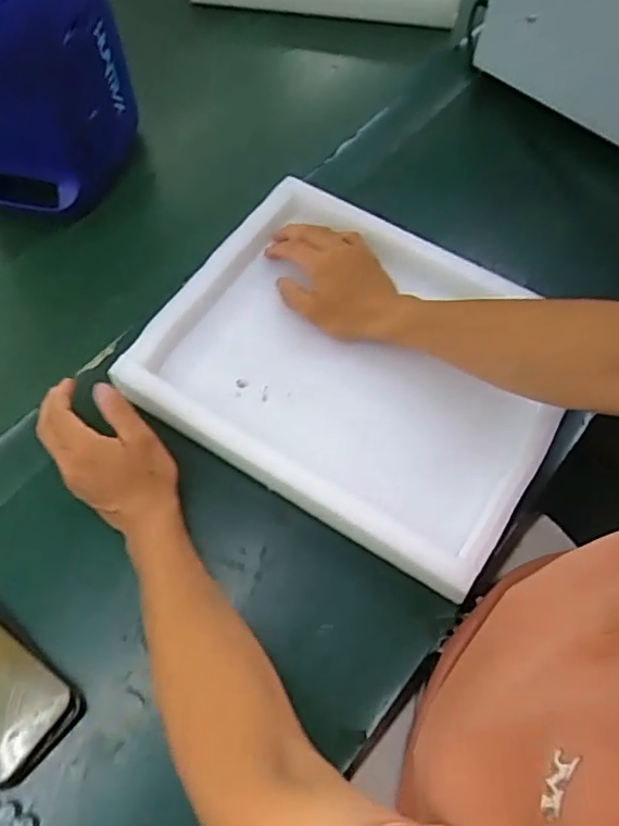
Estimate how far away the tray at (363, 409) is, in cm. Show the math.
Edge pixels: (197, 272), (533, 479)
True size ≈ 36.4 cm
Apparent size = √((533 − 197)² + (479 − 272)²) = 395 px
Focal length ≈ 640 px
Distance = focal length × true size ÷ apparent size = 640 × 36.4 ÷ 395 = 59.0 cm
